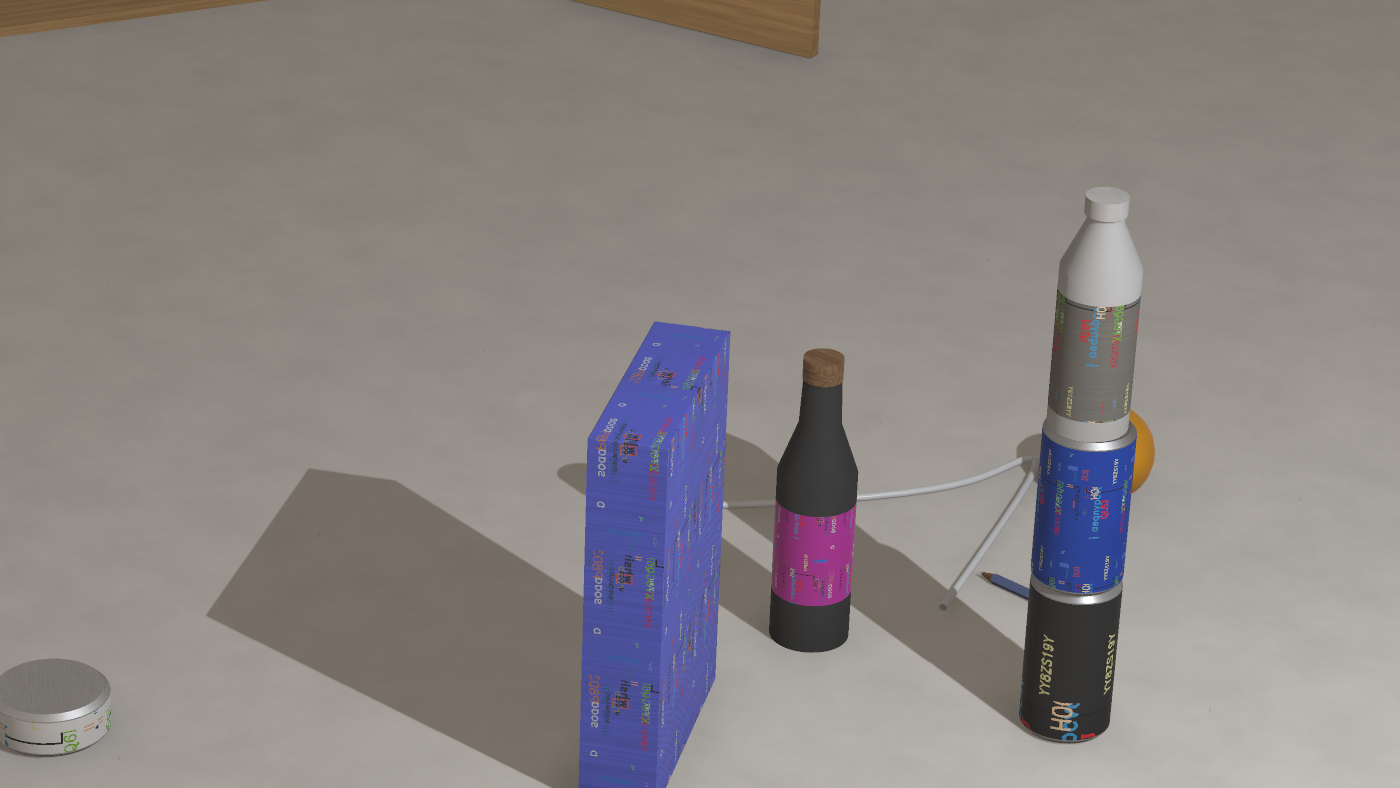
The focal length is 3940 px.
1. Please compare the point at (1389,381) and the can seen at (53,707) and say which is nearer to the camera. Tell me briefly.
The can seen at (53,707) is nearer the lens.
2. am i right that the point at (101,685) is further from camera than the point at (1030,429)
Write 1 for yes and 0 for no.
0
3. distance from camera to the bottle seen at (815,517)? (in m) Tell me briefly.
Roughly 2.89 m from the viewpoint.
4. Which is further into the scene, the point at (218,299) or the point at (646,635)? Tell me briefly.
The farther one is the point at (218,299).
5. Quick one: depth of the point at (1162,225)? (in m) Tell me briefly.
Roughly 3.67 m.
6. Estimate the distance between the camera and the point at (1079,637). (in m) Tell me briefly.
Its depth is about 2.80 m.
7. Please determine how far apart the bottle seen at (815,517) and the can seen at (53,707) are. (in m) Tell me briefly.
Just about 0.57 m.
